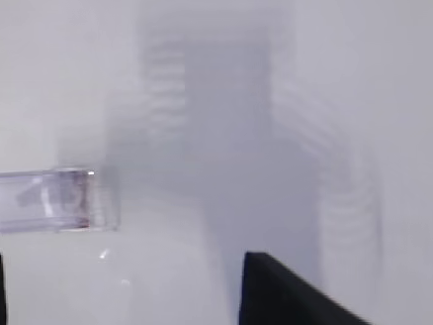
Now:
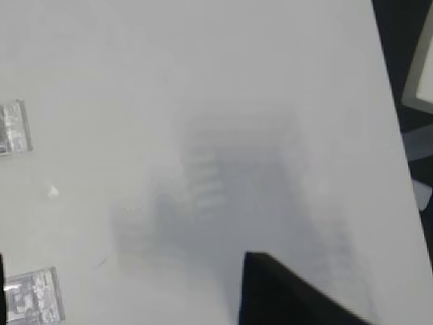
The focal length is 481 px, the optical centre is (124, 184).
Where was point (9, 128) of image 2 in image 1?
[96, 199]
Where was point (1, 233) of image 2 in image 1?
[69, 320]
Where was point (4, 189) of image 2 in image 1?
[79, 270]
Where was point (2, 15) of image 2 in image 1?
[107, 48]
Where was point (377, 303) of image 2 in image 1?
out of view
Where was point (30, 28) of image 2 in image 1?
[141, 72]
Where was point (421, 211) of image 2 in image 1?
out of view
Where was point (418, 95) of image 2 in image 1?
out of view
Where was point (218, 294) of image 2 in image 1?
out of view
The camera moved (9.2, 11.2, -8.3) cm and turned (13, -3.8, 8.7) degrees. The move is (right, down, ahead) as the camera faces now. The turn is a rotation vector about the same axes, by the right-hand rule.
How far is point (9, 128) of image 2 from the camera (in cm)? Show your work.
Same point in image 1: (96, 199)
Lens distortion: small
Corrected for the turn = (96, 199) rotated by (-13, 3.8, -8.7) degrees = (139, 312)
Disparity in y = 312 - 128 = 184 px
Pixels from centre = 312 - 184 = 128 px
Depth = (focal length × move down - pixels from centre × move ahead) / disparity = (481 × 11.2 - 128 × (-8.3)) / 184 = (5387.2 - (-1062.4)) / 184 = 6449.6 / 184 = 35.1 cm
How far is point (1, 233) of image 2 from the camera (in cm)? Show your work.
Same point in image 1: (69, 320)
Lens distortion: small
Corrected for the turn = (69, 320) rotated by (-13, 3.8, -8.7) degrees = (129, 452)
Disparity in y = 452 - 233 = 219 px
Pixels from centre = 452 - 184 = 268 px
Depth = (focal length × move down - pixels from centre × move ahead) / disparity = (481 × 11.2 - 268 × (-8.3)) / 219 = (5387.2 - (-2224.4)) / 219 = 7611.6 / 219 = 34.8 cm
